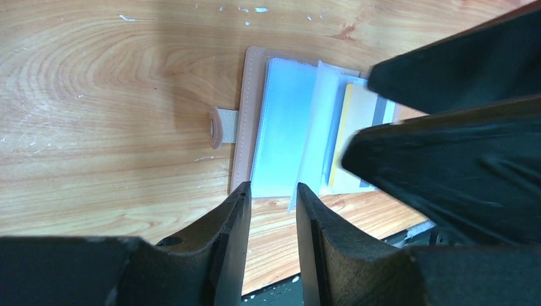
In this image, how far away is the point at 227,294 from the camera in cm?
7.4

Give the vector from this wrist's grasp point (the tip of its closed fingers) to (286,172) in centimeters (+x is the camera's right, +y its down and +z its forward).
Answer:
(1.0, -0.5, 6.0)

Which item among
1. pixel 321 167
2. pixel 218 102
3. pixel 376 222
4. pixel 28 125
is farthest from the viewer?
pixel 376 222

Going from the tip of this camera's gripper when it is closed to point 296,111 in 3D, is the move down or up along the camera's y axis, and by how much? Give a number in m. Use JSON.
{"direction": "up", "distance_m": 0.050}

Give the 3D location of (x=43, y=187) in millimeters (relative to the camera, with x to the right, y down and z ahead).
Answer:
(-119, 16, 139)

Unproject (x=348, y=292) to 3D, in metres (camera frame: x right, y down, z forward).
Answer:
(0.014, 0.027, 0.054)

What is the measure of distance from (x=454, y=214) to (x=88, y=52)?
16.9cm

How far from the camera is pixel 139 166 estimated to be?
0.160 m

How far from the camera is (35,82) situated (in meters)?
0.129

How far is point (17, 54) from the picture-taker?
124 millimetres

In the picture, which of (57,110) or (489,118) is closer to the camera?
(489,118)

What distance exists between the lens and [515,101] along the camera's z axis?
0.061 m

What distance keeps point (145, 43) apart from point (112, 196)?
0.087 m

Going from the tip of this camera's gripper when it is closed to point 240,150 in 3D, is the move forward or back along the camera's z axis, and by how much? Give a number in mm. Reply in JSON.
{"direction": "forward", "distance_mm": 40}

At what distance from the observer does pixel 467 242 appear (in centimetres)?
8.1

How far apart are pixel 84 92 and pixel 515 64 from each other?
0.192m

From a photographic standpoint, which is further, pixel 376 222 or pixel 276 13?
pixel 376 222

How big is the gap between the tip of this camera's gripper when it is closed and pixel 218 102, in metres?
0.067

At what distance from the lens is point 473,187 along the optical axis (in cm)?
6.9

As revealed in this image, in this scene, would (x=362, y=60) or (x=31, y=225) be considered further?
(x=362, y=60)

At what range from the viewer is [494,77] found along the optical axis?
0.109 metres

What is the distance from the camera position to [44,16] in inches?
4.93

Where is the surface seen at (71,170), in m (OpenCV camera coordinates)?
(-0.107, 0.008, 0.144)

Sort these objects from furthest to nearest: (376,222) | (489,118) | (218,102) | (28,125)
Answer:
(376,222), (218,102), (28,125), (489,118)

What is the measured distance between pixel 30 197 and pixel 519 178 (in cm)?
19.6

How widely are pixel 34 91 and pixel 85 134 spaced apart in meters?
0.028

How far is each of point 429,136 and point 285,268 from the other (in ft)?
0.658
